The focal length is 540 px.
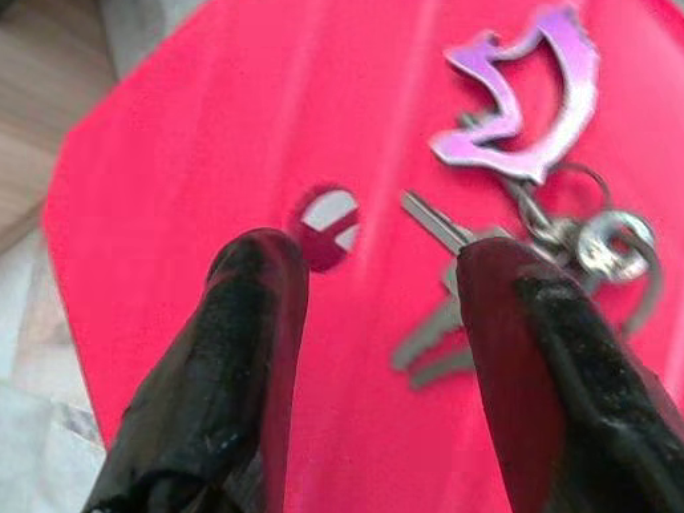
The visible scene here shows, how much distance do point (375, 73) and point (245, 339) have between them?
14.1 cm

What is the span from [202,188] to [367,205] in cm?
7.4

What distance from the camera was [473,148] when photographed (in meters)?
0.151

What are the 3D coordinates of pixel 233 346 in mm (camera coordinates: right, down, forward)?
(-13, 10, 61)

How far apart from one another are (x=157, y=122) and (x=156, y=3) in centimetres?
79.9

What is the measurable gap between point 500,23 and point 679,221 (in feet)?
0.260

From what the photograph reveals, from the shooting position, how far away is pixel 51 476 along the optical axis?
2.692 ft

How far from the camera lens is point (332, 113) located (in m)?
0.189

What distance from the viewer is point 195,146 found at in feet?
0.710

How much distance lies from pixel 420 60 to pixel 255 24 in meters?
0.077

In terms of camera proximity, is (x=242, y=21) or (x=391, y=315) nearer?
(x=391, y=315)

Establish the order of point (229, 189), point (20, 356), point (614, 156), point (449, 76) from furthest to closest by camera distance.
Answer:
point (20, 356) > point (229, 189) > point (449, 76) > point (614, 156)

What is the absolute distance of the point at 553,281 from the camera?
7.0 centimetres

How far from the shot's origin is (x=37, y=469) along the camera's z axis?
83.4 centimetres

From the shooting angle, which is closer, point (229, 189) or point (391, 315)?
point (391, 315)

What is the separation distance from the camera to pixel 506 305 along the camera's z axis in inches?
2.82

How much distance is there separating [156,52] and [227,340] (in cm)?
21.1

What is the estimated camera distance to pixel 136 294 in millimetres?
220

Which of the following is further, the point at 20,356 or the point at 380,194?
the point at 20,356

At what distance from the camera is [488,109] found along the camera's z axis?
161 mm

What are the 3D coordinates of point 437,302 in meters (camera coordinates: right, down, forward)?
(0.028, 0.013, 0.155)

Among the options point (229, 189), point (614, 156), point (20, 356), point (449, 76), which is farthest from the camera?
point (20, 356)

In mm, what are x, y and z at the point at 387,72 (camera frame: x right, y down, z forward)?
(15, -62, 179)
